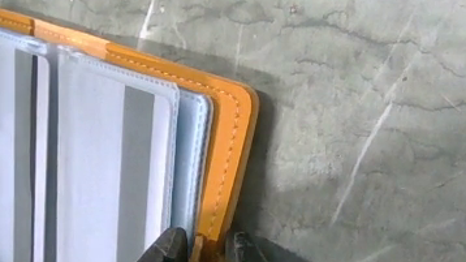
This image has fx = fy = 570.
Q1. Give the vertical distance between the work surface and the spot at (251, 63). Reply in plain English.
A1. Measured up from the work surface, the spot at (251, 63) is at 0 cm.

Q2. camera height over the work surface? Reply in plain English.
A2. The lens's height over the work surface is 11 cm.

